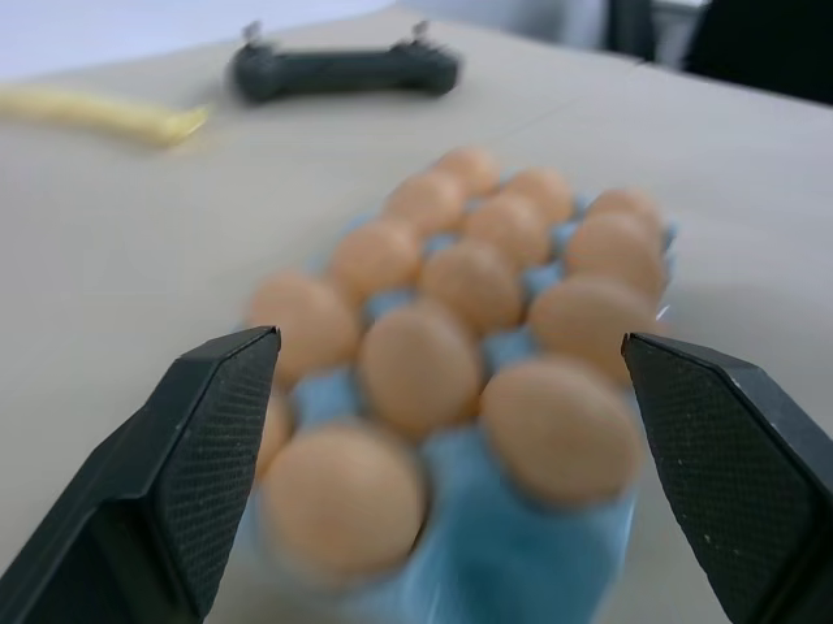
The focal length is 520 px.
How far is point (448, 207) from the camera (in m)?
0.227
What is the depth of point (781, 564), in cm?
6.1
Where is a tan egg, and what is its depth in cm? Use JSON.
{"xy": [466, 276], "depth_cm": 17.7}
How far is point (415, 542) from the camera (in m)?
0.117
